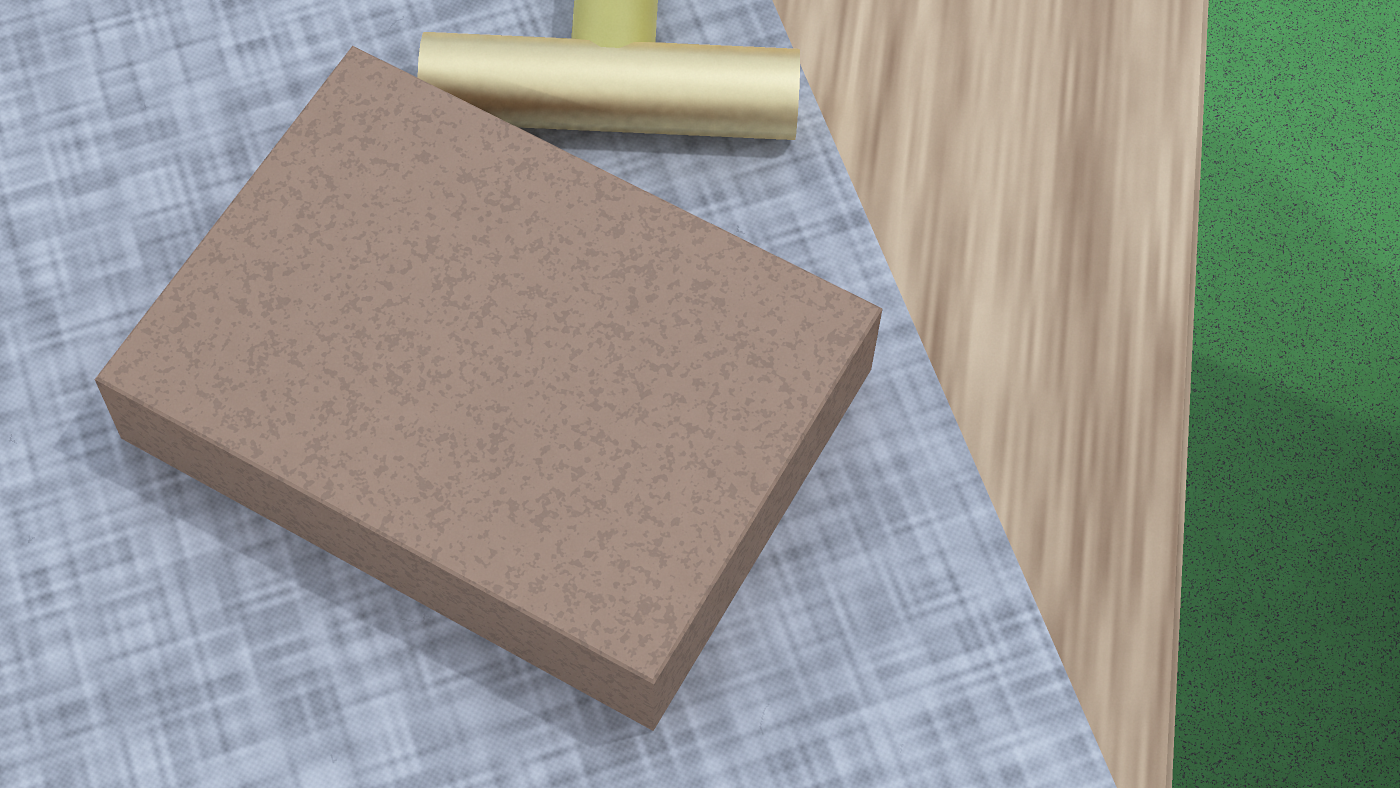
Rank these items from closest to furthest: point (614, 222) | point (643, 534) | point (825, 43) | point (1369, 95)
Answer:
point (643, 534), point (614, 222), point (825, 43), point (1369, 95)

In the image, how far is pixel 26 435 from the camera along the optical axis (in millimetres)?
656

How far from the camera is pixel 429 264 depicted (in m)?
0.64

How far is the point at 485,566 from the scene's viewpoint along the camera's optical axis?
0.60 metres

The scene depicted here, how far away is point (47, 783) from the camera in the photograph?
61.2 cm

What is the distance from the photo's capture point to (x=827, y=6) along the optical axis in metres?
0.73

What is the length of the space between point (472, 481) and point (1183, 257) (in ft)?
0.73

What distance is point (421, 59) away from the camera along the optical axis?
684 mm

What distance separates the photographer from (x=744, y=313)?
636 mm

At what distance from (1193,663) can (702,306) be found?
36.94 inches

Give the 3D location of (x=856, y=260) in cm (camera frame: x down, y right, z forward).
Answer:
(-3.9, 4.5, 68.7)

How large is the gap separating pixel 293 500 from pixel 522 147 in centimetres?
11.8

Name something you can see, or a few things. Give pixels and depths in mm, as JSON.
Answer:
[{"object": "box", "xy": [496, 380], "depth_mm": 625}]

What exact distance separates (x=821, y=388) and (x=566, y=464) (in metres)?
0.07

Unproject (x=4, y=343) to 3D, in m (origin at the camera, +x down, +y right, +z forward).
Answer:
(-0.014, -0.196, 0.669)

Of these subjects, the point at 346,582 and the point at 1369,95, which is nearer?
the point at 346,582

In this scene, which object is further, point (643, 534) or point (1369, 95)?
point (1369, 95)

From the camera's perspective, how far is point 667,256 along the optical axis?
2.111 ft
